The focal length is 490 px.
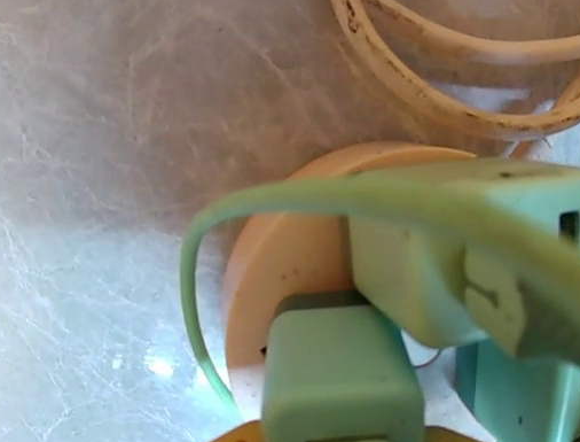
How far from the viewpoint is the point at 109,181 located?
137 millimetres

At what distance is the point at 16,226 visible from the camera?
0.453ft

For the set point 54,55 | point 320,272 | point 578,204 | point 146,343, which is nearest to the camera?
point 578,204

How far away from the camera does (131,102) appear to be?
0.13m

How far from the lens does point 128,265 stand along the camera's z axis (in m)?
0.14

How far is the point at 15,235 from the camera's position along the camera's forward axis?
0.14 metres

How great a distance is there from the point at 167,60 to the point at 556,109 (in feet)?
0.40

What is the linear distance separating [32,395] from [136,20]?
0.446 ft

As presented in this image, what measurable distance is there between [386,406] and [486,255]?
0.03m

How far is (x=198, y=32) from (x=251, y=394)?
0.10 metres

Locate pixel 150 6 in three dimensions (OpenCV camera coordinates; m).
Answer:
(-0.042, -0.061, 0.126)

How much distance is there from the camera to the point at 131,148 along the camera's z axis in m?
0.14

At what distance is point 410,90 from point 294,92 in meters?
0.03

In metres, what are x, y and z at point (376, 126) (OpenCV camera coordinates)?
(0.025, -0.027, 0.138)

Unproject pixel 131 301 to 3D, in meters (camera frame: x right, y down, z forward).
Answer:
(-0.051, 0.025, 0.145)

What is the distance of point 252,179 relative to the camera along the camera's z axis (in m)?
0.14

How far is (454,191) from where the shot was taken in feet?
0.21

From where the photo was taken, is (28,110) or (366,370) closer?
(366,370)

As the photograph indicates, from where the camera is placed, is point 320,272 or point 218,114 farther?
point 218,114

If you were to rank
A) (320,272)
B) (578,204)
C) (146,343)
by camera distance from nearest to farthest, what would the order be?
(578,204)
(320,272)
(146,343)

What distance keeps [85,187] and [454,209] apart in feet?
0.37

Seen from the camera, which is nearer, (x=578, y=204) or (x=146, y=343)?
(x=578, y=204)

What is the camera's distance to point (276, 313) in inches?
4.07
